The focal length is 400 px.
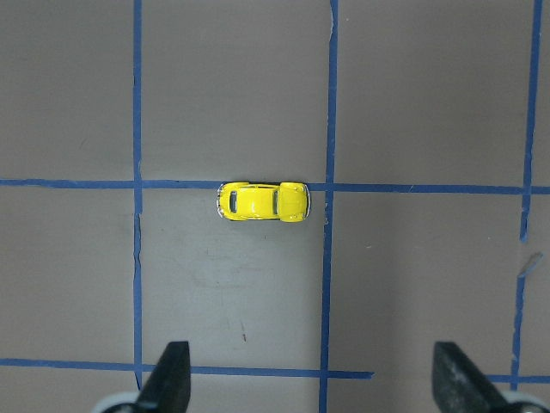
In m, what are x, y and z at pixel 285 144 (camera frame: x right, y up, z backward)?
(0.009, 0.077, -0.494)

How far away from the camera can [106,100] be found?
1.629ft

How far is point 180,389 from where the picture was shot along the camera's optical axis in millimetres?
132

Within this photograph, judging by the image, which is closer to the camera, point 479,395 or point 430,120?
point 479,395

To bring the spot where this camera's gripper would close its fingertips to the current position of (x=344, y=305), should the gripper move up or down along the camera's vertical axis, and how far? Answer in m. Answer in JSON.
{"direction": "down", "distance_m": 0.068}

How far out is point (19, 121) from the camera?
1.648 feet

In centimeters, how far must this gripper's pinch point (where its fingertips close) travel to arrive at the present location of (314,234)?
34.2

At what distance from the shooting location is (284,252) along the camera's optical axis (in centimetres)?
50.4

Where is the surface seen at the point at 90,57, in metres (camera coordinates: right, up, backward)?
(-0.234, 0.185, -0.493)

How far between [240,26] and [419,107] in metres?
0.240

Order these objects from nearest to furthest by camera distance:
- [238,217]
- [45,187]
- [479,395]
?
[479,395] < [238,217] < [45,187]

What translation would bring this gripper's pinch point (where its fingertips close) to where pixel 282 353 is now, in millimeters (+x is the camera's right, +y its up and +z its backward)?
(-7, -131, -352)

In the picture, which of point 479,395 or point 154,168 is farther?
point 154,168

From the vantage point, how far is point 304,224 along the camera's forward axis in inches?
19.69

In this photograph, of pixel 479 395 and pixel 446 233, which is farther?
pixel 446 233

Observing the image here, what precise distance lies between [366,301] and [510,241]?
0.193m

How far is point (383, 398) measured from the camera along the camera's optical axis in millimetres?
512

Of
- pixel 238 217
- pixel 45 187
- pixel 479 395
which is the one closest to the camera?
pixel 479 395

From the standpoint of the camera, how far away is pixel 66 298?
517mm

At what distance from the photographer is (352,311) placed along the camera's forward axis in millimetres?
505

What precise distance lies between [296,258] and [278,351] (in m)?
0.123

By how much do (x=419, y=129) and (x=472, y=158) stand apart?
0.074 meters

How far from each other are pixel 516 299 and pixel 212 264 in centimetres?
38.6

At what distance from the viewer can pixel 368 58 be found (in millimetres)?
482

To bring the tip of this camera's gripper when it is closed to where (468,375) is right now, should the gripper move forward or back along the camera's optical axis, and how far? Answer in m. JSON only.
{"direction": "back", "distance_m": 0.041}

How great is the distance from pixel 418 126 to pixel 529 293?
252 mm

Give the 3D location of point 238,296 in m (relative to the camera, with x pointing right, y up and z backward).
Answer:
(-0.052, -0.116, -0.509)
